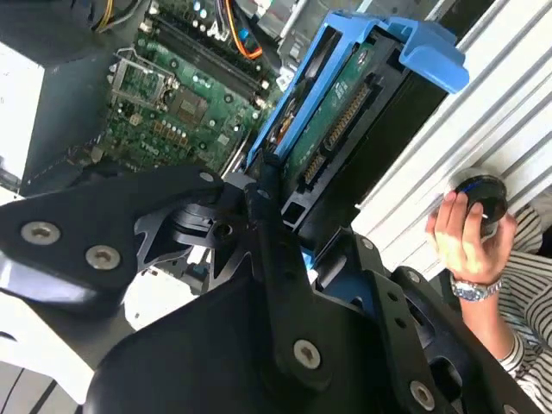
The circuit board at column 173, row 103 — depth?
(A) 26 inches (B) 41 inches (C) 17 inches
C
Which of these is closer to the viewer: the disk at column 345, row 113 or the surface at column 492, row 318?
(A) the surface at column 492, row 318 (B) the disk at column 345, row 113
B
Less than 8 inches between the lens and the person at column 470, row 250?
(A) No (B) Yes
A
